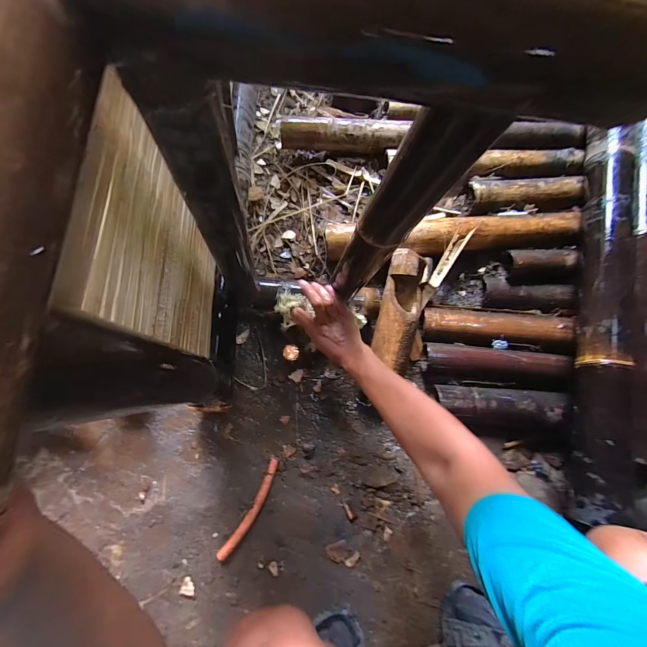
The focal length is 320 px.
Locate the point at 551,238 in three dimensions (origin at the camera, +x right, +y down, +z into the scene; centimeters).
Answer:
(49.8, -18.7, 69.3)

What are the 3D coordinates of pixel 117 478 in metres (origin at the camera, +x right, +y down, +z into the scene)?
(-0.384, 0.290, 0.592)

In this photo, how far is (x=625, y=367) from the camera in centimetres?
53.3

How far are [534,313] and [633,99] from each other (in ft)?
1.961

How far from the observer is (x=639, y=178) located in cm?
64.8

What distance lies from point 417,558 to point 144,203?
0.699 metres

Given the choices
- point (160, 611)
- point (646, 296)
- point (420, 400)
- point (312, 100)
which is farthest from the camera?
point (312, 100)

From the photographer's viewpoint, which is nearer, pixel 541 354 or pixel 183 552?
pixel 183 552

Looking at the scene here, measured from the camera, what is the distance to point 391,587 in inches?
22.60

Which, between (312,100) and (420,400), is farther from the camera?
(312,100)

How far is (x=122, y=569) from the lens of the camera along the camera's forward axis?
0.553 meters

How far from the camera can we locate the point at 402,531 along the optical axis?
1.950 feet

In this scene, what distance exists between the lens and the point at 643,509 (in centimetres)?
54.0

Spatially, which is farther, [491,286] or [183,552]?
[491,286]

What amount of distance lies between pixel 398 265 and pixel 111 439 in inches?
25.79

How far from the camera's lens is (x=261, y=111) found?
0.838 meters

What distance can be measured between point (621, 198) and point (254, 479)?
89.2 centimetres

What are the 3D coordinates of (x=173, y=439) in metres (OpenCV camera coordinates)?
(-0.291, 0.224, 0.614)

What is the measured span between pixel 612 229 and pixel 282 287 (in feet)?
2.091

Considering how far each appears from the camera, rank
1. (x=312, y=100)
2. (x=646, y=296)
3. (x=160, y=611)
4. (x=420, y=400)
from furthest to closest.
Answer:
(x=312, y=100)
(x=646, y=296)
(x=160, y=611)
(x=420, y=400)

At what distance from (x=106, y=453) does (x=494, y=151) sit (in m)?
1.032

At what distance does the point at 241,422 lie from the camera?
646 mm

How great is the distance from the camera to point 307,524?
0.599 metres
